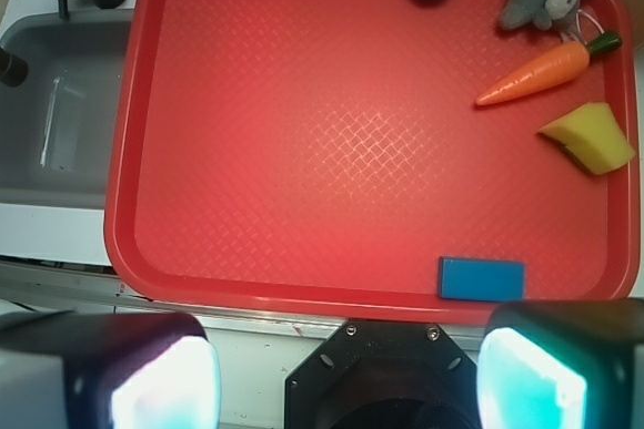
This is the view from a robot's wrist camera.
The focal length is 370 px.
<question>For my lab report, what is the width of the carrot in millimeters?</question>
<answer>25 mm.</answer>
<question>Please estimate how far the red tray at (123,155) lies from the grey sink at (53,122). I need it in millimeters.</question>
<answer>88 mm.</answer>
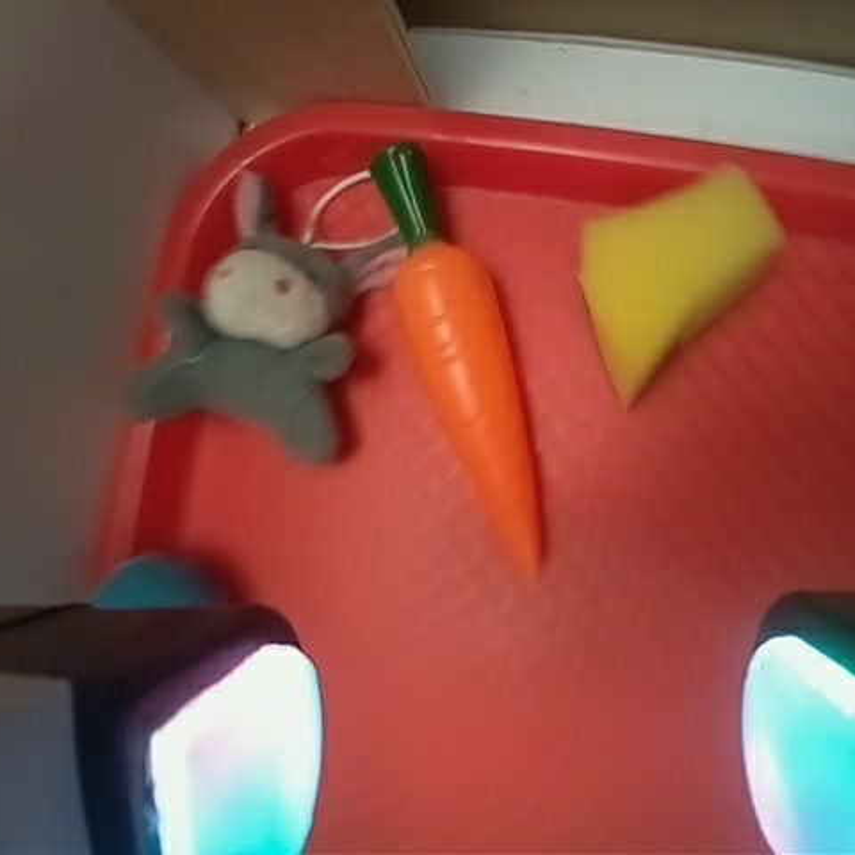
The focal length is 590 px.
<question>For my lab report, what is the width of the yellow sponge wedge in millimeters?</question>
<answer>39 mm.</answer>
<question>Please estimate how far the yellow sponge wedge at (670,271) lies from the carrot at (472,389). I need it in millimeters.</question>
<answer>61 mm.</answer>
